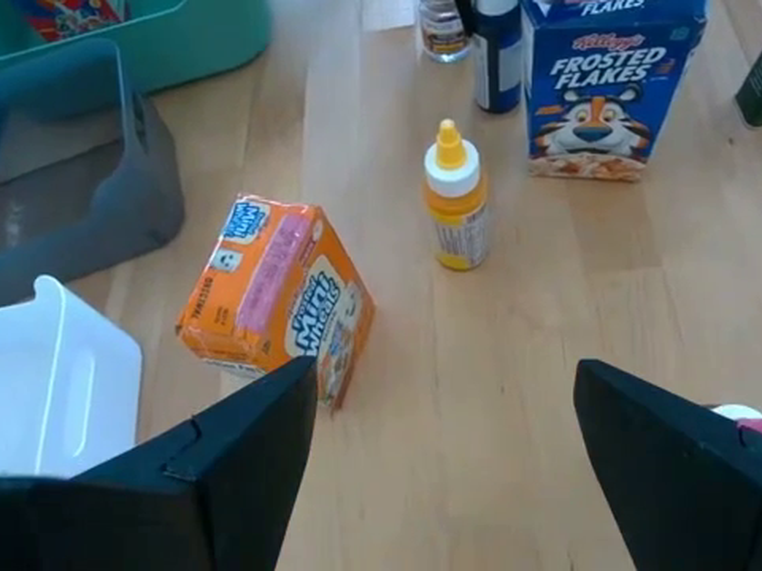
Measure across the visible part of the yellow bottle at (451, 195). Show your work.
Actual size ≈ 3.3 cm
Endpoints: (426, 195), (488, 195)
Size in the image = 488 - 426 = 62 px
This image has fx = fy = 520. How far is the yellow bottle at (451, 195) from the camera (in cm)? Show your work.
Distance from the camera = focal length × actual size / size in the image = 520 × 3.3 / 62 = 27.7 cm
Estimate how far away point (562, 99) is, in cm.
28.7
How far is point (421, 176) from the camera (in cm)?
36.9
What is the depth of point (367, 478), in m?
0.292
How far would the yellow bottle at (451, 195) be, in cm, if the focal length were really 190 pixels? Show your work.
Distance from the camera = focal length × actual size / size in the image = 190 × 3.3 / 62 = 10.1 cm
